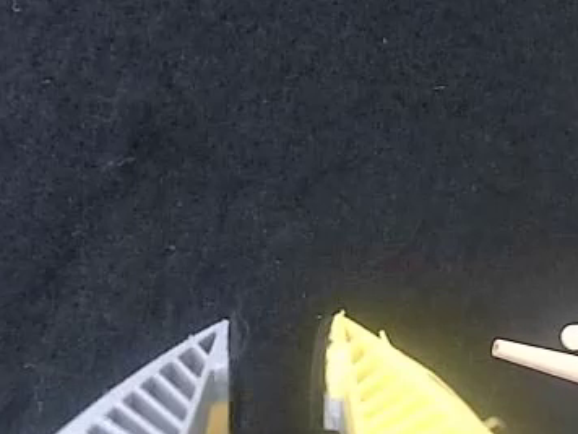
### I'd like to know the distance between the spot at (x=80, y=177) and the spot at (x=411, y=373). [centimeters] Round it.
8 centimeters

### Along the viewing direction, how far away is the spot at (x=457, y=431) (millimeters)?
Close to 103 millimeters.

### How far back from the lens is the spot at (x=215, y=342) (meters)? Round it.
That's 0.12 meters.

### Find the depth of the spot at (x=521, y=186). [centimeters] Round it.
That's 17 centimeters.

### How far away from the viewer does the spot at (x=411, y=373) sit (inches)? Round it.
The camera is 5 inches from the spot at (x=411, y=373).

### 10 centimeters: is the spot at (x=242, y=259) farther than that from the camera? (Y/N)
Y.

